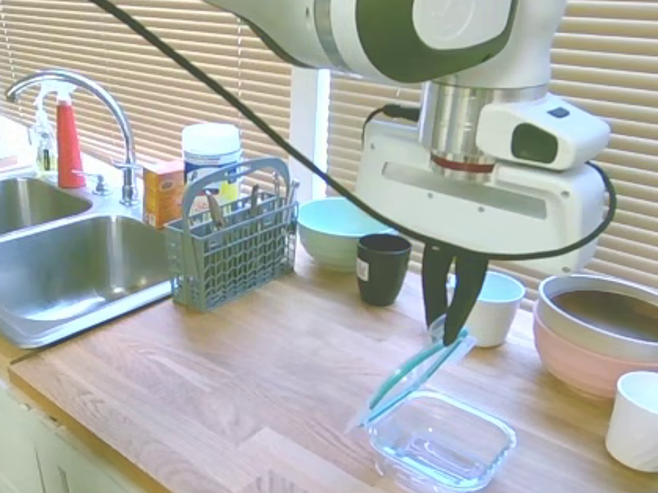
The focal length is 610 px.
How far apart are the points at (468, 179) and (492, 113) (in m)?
0.063
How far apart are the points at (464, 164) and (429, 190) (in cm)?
4.6
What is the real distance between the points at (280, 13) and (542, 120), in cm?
18.7
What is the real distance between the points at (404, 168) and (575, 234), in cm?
14.5
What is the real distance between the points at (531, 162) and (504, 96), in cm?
4.7
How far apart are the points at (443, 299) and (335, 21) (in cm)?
25.4
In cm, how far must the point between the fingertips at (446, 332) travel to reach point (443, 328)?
1.5
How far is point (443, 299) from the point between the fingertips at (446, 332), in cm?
3.7
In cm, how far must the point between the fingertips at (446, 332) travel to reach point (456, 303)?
4.0
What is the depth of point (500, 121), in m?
0.405
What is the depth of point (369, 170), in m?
0.522
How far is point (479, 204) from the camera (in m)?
0.458
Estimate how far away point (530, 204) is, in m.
0.432
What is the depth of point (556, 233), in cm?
42.2
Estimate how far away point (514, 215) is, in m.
0.441
